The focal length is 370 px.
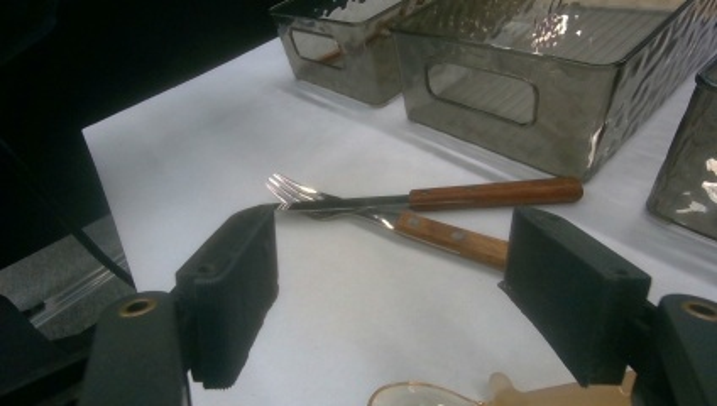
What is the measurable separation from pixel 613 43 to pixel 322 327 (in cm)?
34.6

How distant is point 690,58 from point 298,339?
1.008 ft

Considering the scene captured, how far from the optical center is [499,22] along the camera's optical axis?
348 mm

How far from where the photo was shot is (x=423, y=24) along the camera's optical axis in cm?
28.3

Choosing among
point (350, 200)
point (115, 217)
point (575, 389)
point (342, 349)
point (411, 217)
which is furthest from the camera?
point (115, 217)

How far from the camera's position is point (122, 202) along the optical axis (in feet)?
1.059

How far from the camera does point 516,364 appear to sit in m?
0.159

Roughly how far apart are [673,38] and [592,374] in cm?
22.1

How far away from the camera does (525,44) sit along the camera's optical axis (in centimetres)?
35.4

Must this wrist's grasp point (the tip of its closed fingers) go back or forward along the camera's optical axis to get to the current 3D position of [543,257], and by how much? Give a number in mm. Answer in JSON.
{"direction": "back", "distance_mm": 28}

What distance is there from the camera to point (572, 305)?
0.075 meters

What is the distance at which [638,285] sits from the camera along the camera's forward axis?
65 millimetres

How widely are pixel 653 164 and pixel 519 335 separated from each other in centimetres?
14.2

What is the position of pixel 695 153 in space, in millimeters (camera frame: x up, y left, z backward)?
(22, -147, -159)

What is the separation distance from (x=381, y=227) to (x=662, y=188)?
14.8 centimetres

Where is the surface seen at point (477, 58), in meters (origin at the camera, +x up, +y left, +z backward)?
(0.086, -0.071, -0.218)

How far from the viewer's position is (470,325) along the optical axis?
176 mm

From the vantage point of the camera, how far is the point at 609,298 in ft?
0.215

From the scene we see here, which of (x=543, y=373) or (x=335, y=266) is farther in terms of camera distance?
(x=335, y=266)

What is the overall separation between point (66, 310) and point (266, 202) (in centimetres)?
126.7

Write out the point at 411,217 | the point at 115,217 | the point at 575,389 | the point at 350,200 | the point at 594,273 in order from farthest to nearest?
the point at 115,217
the point at 350,200
the point at 411,217
the point at 575,389
the point at 594,273

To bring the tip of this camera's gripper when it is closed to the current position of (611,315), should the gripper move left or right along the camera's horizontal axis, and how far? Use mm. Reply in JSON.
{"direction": "right", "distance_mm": 37}

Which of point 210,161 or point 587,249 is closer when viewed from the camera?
point 587,249

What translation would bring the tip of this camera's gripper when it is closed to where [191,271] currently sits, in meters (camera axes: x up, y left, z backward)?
(-0.006, 0.039, 0.046)

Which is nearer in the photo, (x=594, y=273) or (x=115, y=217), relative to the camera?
(x=594, y=273)

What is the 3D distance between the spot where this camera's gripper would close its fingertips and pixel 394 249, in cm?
10.9

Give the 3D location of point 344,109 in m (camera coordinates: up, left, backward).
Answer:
(0.089, 0.013, -0.350)
